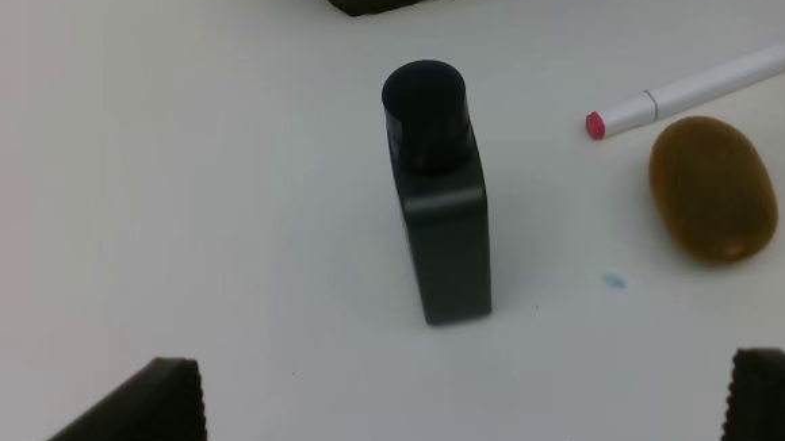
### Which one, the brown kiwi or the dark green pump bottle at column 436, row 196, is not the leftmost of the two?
the brown kiwi

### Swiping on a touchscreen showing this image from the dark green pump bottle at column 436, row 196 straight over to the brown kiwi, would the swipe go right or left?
right

